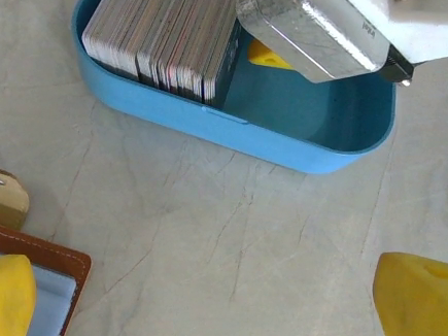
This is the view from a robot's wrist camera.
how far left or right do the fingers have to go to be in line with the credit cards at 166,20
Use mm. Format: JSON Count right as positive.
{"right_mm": -18}
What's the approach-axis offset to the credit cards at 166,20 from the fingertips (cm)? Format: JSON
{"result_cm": 14.3}
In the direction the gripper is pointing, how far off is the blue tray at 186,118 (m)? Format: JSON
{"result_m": 0.133}
